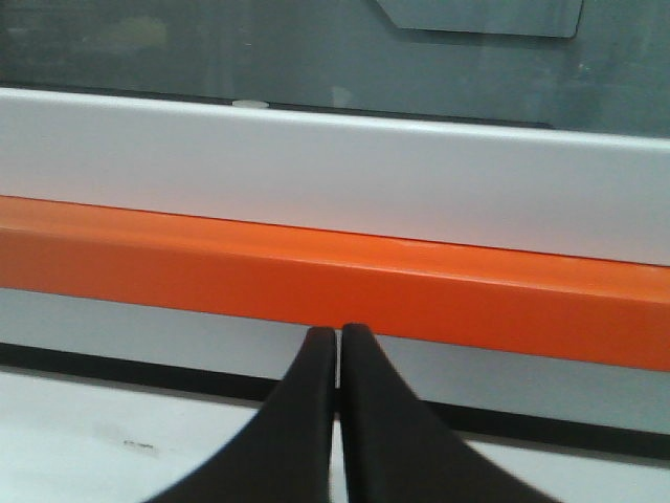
At what distance from the camera does the white rail @ (419, 177) appear?
[1] 25.6 centimeters
[2] 17.0 centimeters
2
How far away does the long orange horizontal bar @ (441, 283) sit from the point where this was shot?
[1] 10.0 centimeters
[2] 6.3 centimeters
[3] 15.8 centimeters
3
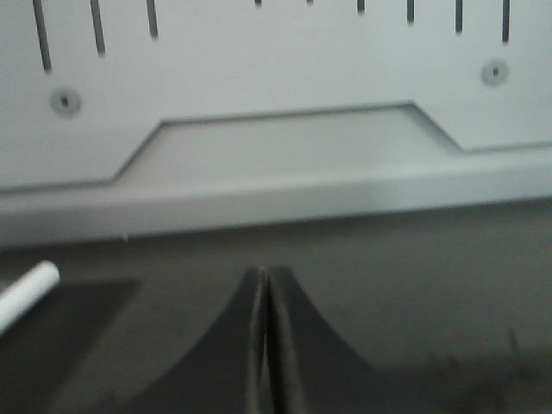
At what distance from the camera does the white tube @ (27, 293) appear?
[1] 56.3 centimeters
[2] 24.5 centimeters
[3] 37.1 centimeters
[4] 85.3 centimeters
1
How far away does the grey slotted back wall @ (285, 103) sit from the point where this was shot?
[1] 39.3 centimeters
[2] 83.7 centimeters
2
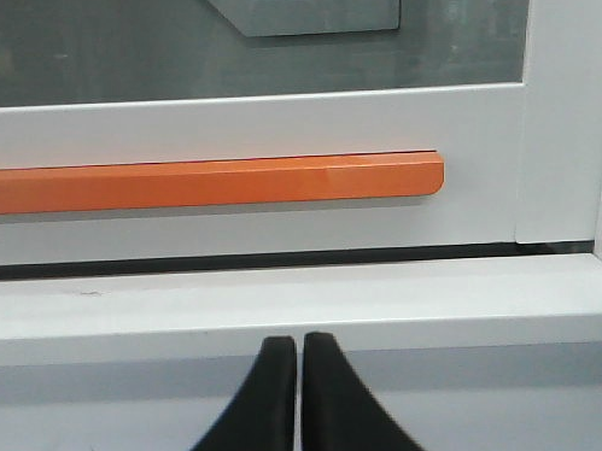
At what distance from the camera does pixel (170, 314) appear?
[1] 19.7 centimeters
[2] 37.1 centimeters
2
How far away does the orange handle bar @ (174, 183) sit from the point where this was shot?
[1] 24.3 centimeters
[2] 59.7 centimeters
[3] 38.1 centimeters
3
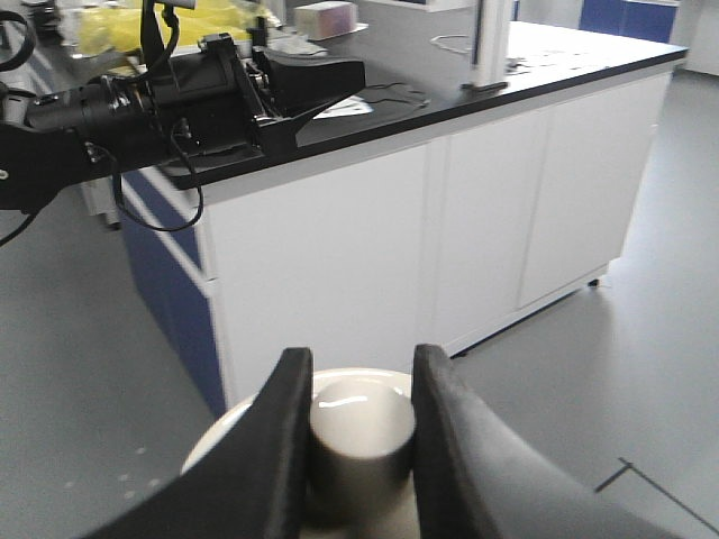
At what distance from the camera does the white island bench @ (483, 224) appear?
[1] 34.1 centimeters
[2] 138.7 centimeters
[3] 68.8 centimeters
[4] 16.9 centimeters
2
How far away does pixel (349, 248) sit from the point where this was shot?
[1] 116.7 centimeters
[2] 67.2 centimeters
[3] 202.6 centimeters
[4] 352.0 centimeters
1
